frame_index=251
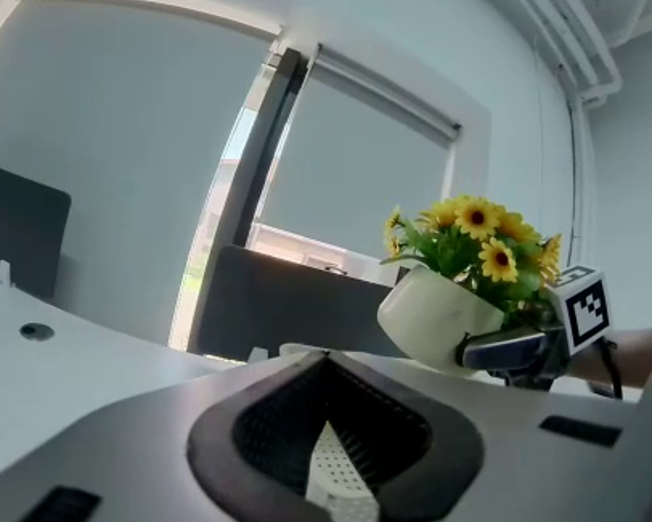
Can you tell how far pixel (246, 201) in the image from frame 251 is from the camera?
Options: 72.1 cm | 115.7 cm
72.1 cm
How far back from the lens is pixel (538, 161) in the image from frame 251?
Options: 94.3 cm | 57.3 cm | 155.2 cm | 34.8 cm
94.3 cm
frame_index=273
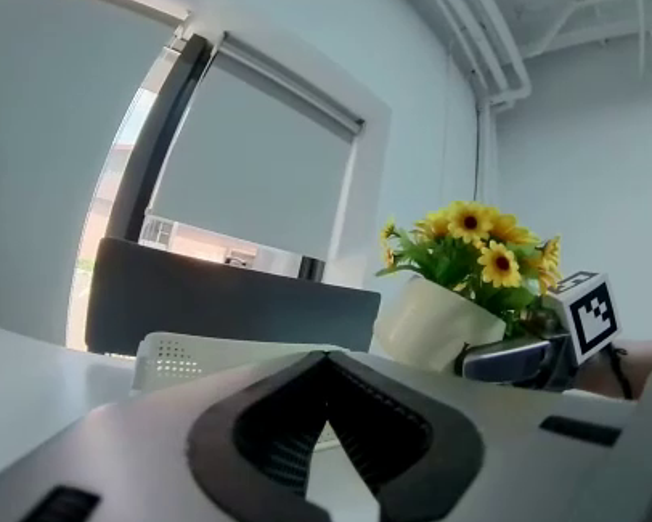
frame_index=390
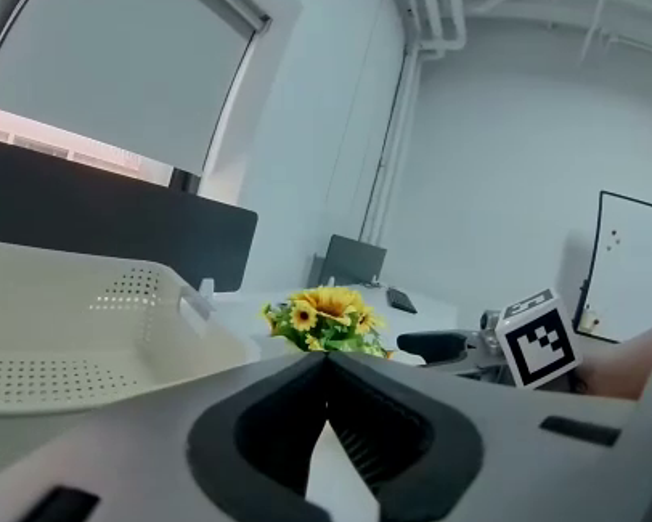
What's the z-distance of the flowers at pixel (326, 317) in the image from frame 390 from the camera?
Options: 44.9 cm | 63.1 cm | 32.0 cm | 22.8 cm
32.0 cm
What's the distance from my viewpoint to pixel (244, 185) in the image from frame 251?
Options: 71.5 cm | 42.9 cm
71.5 cm
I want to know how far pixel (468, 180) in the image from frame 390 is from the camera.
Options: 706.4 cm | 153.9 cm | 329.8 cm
153.9 cm
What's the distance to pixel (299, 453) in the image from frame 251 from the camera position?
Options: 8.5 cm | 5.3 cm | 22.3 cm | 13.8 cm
8.5 cm
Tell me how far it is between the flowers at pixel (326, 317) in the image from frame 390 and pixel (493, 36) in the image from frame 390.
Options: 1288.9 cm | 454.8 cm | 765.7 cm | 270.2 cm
270.2 cm
